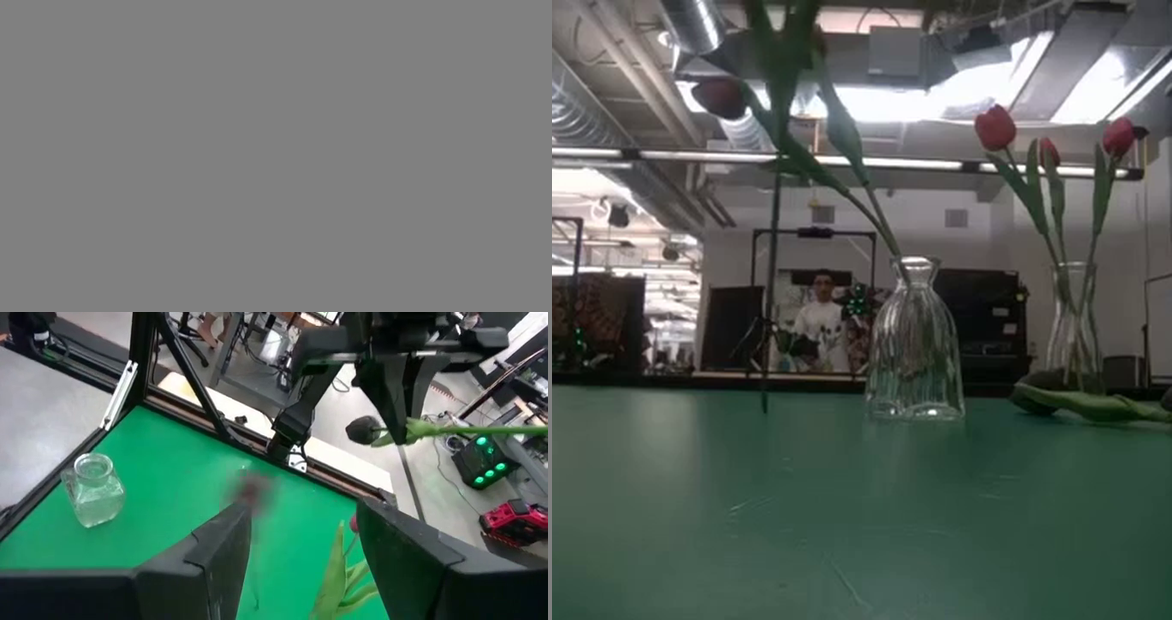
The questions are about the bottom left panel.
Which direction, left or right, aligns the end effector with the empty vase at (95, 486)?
left
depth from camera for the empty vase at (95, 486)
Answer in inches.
15.3 in
